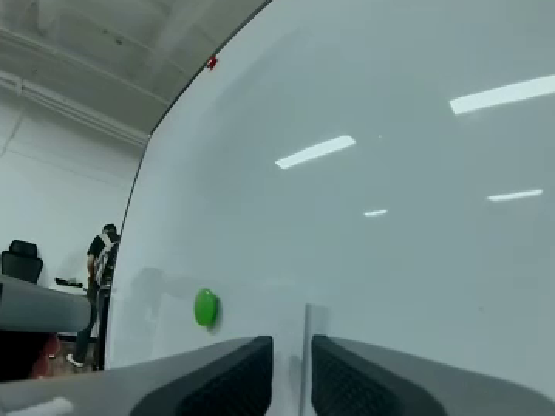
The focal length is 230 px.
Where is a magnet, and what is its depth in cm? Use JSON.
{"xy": [204, 308], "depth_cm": 16.8}
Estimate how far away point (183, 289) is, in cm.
21.5
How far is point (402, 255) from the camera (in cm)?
8.8
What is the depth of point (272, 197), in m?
0.154
